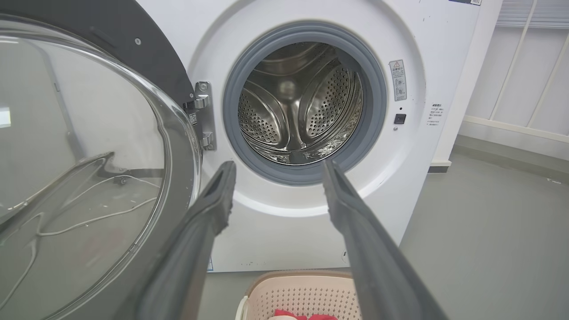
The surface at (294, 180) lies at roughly 524 mm from the camera.
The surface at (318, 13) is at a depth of 373 mm.
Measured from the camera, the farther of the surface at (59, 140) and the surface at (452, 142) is the surface at (452, 142).
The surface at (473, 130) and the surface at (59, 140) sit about 2236 mm from each other.
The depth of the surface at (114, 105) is 244 mm.
